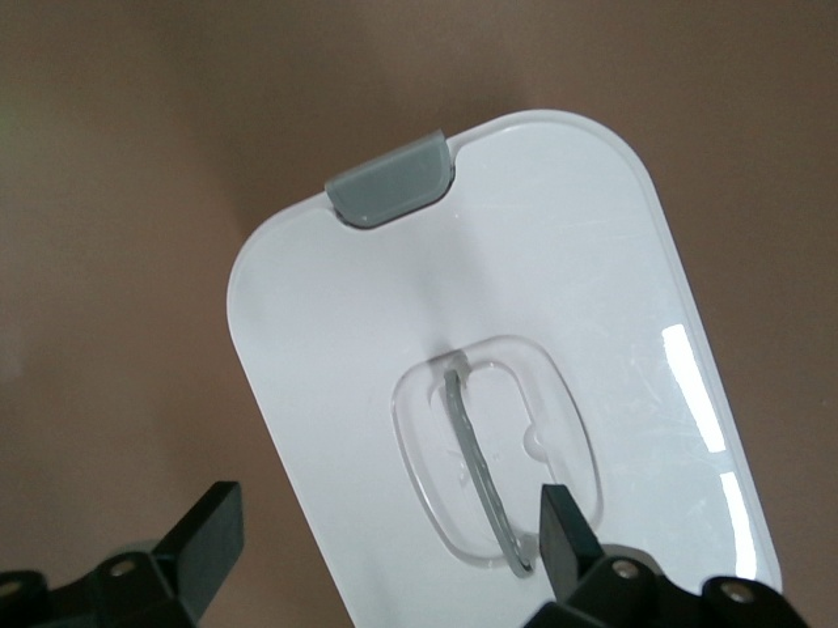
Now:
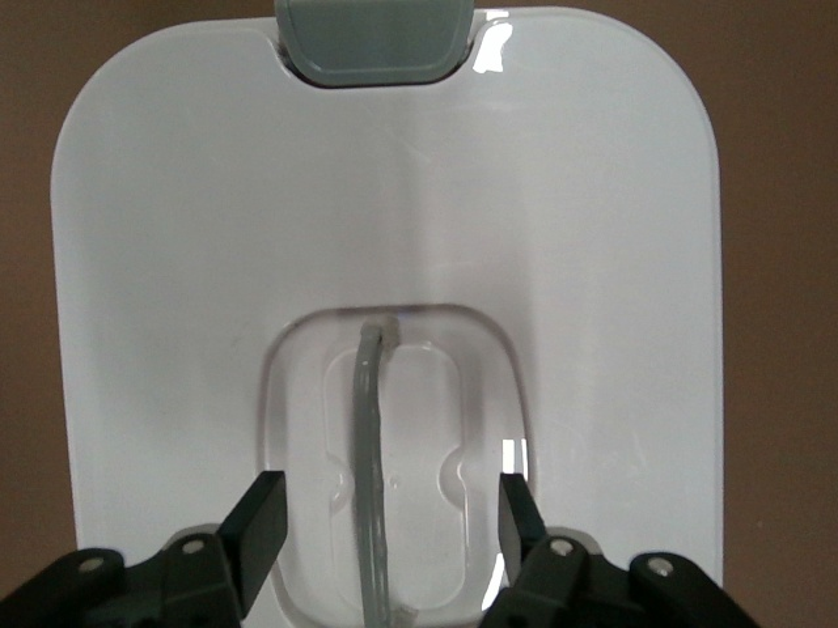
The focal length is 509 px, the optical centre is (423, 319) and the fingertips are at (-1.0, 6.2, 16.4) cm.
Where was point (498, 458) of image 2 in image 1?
[559, 424]
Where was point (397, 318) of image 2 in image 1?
[465, 355]
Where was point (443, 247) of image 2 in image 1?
[480, 303]
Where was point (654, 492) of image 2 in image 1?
[672, 418]
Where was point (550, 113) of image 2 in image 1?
[520, 193]
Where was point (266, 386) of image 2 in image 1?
[397, 421]
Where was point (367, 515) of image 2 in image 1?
[481, 485]
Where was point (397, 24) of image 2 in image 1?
[401, 173]
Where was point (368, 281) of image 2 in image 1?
[440, 338]
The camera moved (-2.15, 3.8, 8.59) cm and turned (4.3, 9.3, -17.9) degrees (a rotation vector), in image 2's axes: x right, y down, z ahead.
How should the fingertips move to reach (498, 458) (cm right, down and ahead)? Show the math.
In image 1: (559, 424)
Lens distortion: small
Corrected for the turn = (559, 424) rotated by (-4.3, -9.3, 17.9) degrees = (432, 485)
Disparity in x = 432 - 498 = -66 px
Pixels from centre = 432 - 423 = 9 px
Depth = (focal length * move right - pixels from centre * move ahead) / disparity = (509 * (-2.15) - 9 * 8.59) / (-66) = (-1094.35 - 77.31) / (-66) = -1171.66 / (-66) = 17.8 cm
Right of the camera = (x - centre x) * depth / focal length = (498 - 423) * 17.8 / 509 = 2.6 cm
Down from the camera = (y - centre y) * depth / focal length = (458 - 319) * 17.8 / 509 = 4.9 cm
Offset = (right, down, depth) - fingertips = (2.6, 4.9, 17.8) - (-1.0, 6.2, 16.4) = (3.6, -1.3, 1.4) cm
Between the fingers? maybe
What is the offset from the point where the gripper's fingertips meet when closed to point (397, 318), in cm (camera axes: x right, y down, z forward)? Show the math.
In image 1: (465, 355)
Lens distortion: small
Corrected for the turn = (465, 355) rotated by (-4.3, -9.3, 17.9) degrees = (364, 392)
Disparity in y = 392 - 318 = 74 px
Pixels from centre = 392 - 319 = 73 px
Depth = (focal length * move down - pixels from centre * move ahead) / disparity = (509 * 3.8 - 73 * 8.59) / 74 = (1934.2 - 627.07) / 74 = 1307.13 / 74 = 17.7 cm
Right of the camera = (x - centre x) * depth / focal length = (397 - 423) * 17.7 / 509 = -0.9 cm
Down from the camera = (y - centre y) * depth / focal length = (318 - 319) * 17.7 / 509 = 0.0 cm
Offset = (right, down, depth) - fingertips = (-0.9, 0.0, 17.7) - (-1.0, 6.2, 16.4) = (0.1, -6.2, 1.3) cm
Between the fingers? no
